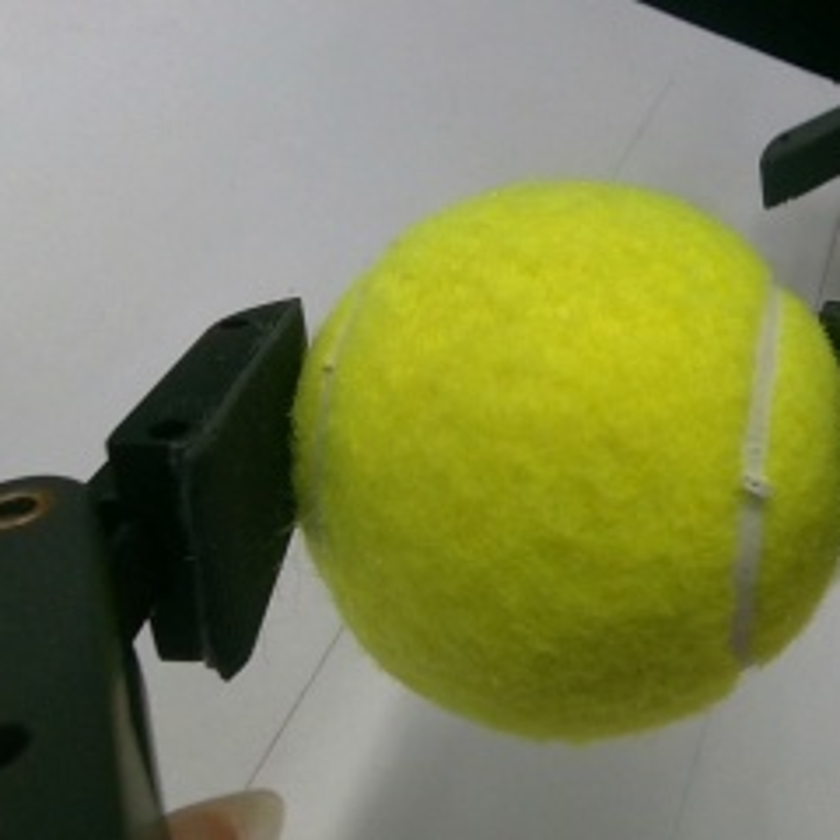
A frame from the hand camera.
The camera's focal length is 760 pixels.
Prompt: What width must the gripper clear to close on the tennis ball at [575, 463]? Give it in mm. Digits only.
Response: 52

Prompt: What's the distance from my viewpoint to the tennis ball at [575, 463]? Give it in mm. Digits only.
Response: 60

